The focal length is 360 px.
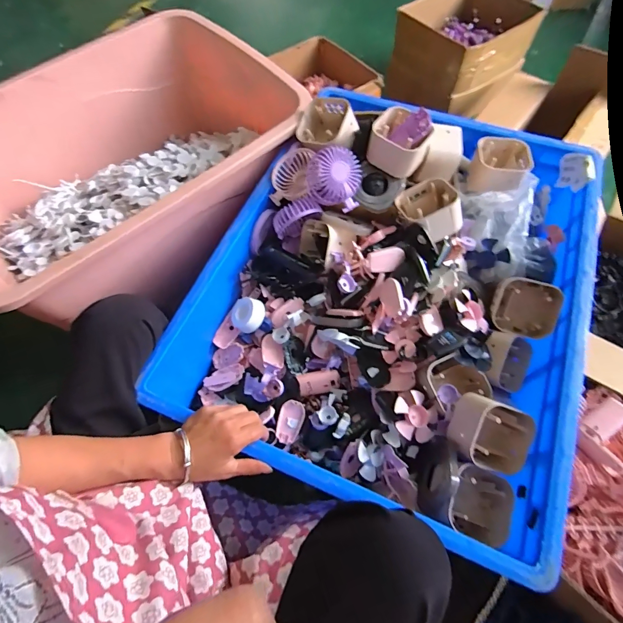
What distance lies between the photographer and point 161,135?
948 millimetres

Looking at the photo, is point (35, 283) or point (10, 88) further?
point (10, 88)

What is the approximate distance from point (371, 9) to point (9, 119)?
193.7cm

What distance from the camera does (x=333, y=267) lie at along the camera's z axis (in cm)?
60.8

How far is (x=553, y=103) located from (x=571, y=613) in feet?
4.06

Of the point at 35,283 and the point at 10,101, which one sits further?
the point at 10,101

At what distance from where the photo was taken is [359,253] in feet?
1.92

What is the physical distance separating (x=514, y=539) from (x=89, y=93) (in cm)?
113.8

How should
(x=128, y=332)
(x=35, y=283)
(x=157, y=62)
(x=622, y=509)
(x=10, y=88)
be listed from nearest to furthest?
1. (x=128, y=332)
2. (x=35, y=283)
3. (x=622, y=509)
4. (x=10, y=88)
5. (x=157, y=62)

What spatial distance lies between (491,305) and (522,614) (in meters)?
0.45

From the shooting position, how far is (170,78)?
34.19 inches

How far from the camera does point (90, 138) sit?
871mm

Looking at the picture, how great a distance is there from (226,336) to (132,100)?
66.8 centimetres

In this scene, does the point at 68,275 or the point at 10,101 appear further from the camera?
the point at 10,101

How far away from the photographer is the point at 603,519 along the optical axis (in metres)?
0.58

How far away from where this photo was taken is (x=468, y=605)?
0.45m

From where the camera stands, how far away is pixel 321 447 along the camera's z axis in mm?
584

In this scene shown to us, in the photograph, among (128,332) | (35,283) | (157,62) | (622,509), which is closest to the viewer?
(128,332)

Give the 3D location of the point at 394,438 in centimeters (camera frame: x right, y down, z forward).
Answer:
(12.3, 19.0, 53.5)

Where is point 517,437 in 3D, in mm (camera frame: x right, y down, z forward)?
(286, 176, 498)

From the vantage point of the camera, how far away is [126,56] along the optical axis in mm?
806

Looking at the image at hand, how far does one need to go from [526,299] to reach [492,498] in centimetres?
33.2

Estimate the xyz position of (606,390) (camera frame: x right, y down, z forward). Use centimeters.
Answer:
(53.4, 14.2, 64.8)
